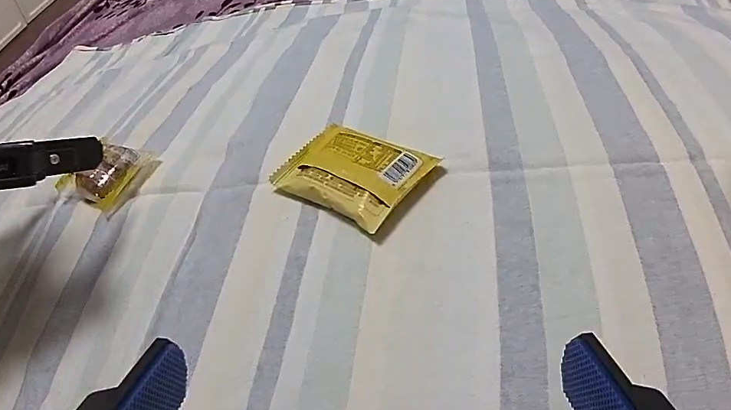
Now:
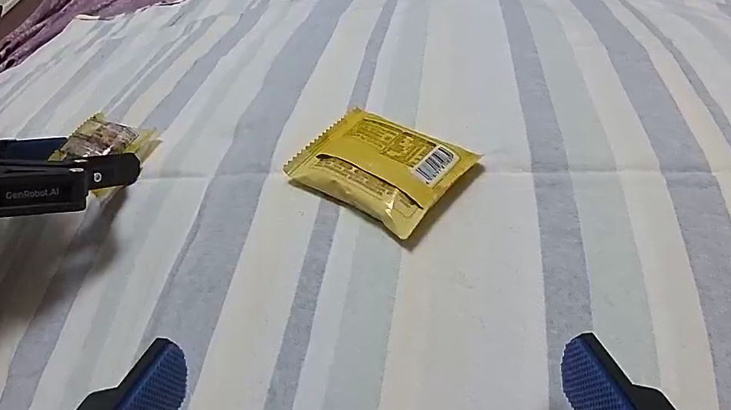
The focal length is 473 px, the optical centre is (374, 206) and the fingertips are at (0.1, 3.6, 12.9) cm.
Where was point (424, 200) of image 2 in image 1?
[391, 199]
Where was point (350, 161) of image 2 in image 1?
[327, 170]
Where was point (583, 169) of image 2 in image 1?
[536, 166]
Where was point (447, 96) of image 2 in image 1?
[416, 110]
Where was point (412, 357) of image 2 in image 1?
[379, 335]
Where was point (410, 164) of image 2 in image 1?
[378, 169]
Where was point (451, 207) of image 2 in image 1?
[415, 205]
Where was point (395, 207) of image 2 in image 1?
[366, 207]
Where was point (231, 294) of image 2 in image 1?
[224, 292]
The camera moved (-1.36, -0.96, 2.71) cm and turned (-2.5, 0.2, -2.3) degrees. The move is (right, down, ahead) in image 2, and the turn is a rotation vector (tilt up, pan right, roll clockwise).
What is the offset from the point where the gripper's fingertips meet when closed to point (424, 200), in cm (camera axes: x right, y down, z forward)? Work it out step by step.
Same point in image 1: (391, 199)
Lens distortion: small
Without the rotation = (391, 199) rotated by (2.5, -0.2, 2.3) degrees = (390, 179)
Parallax in x = 390 - 424 = -34 px
Pixels from centre = 390 - 374 = 16 px
Depth = (focal length * move right - pixels from centre * move ahead) / parallax = (473 * (-1.36) - 16 * 2.71) / (-34) = (-643.28 - 43.36) / (-34) = -686.64 / (-34) = 20.2 cm
Right of the camera = (x - centre x) * depth / focal length = (424 - 374) * 20.2 / 473 = 2.1 cm
Down from the camera = (y - centre y) * depth / focal length = (200 - 206) * 20.2 / 473 = -0.3 cm
Offset = (right, down, depth) - fingertips = (2.1, -0.3, 20.2) - (0.1, 3.6, 12.9) = (2.0, -3.9, 7.3) cm
Between the fingers? no
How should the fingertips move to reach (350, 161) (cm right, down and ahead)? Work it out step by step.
Same point in image 1: (327, 170)
Lens distortion: small
Without the rotation = (327, 170) rotated by (2.5, -0.2, 2.3) degrees = (327, 147)
Parallax in x = 327 - 350 = -23 px
Pixels from centre = 327 - 374 = -47 px
Depth = (focal length * move right - pixels from centre * move ahead) / parallax = (473 * (-1.36) - (-47) * 2.71) / (-23) = (-643.28 - (-127.37)) / (-23) = -515.91 / (-23) = 22.4 cm
Right of the camera = (x - centre x) * depth / focal length = (350 - 374) * 22.4 / 473 = -1.1 cm
Down from the camera = (y - centre y) * depth / focal length = (161 - 206) * 22.4 / 473 = -2.1 cm
Offset = (right, down, depth) - fingertips = (-1.1, -2.1, 22.4) - (0.1, 3.6, 12.9) = (-1.2, -5.7, 9.5) cm
Between the fingers? no
